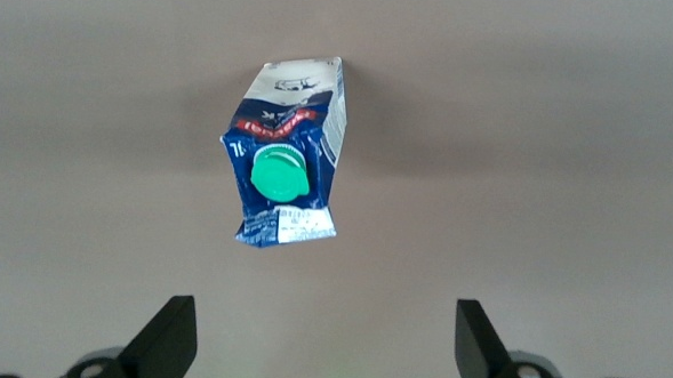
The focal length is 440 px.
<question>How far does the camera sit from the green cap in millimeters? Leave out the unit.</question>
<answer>254</answer>
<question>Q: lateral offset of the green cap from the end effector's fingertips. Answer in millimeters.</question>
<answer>34 to the left</answer>
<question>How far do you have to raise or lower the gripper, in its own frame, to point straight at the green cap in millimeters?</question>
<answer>33 up</answer>
